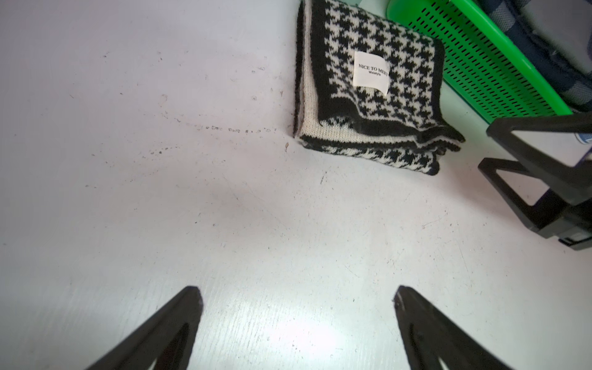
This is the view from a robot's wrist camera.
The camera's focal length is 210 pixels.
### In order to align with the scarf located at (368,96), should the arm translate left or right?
right

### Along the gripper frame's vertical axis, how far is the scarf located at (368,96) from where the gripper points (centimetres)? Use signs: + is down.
-6.4

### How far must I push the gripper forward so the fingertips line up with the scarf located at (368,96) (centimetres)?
18.8

